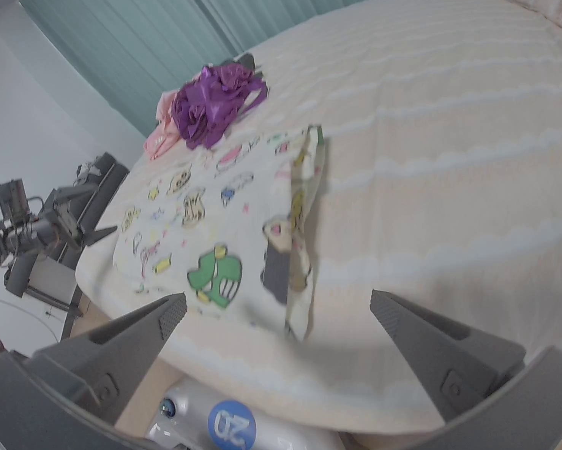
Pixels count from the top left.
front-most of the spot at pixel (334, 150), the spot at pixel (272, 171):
The spot at pixel (272, 171)
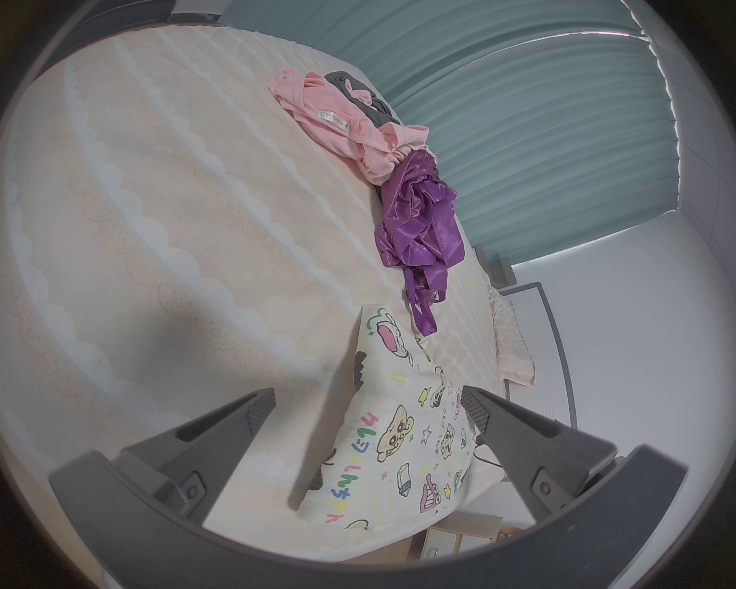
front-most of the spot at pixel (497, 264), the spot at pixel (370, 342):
The spot at pixel (370, 342)
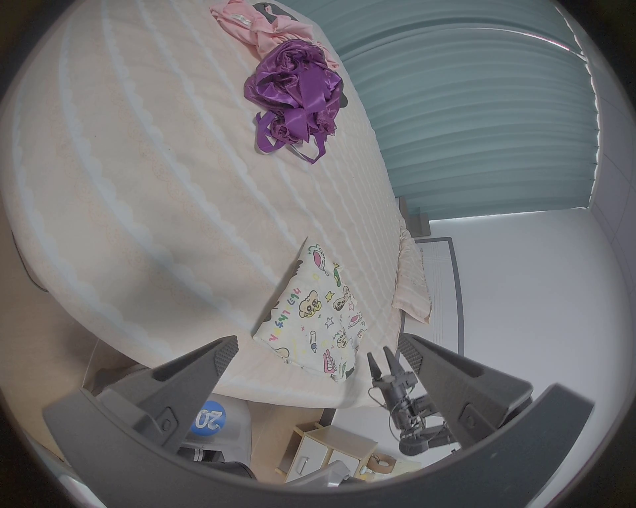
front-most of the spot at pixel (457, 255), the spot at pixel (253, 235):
The spot at pixel (253, 235)
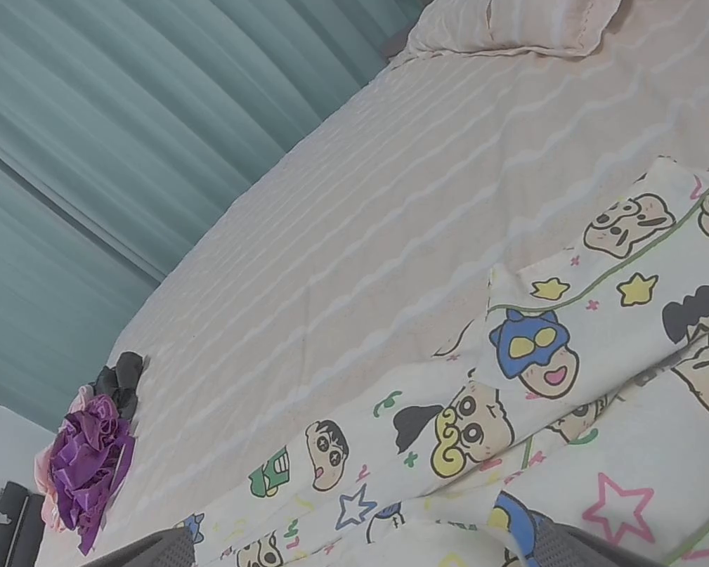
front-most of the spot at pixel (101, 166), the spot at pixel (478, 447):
The spot at pixel (478, 447)
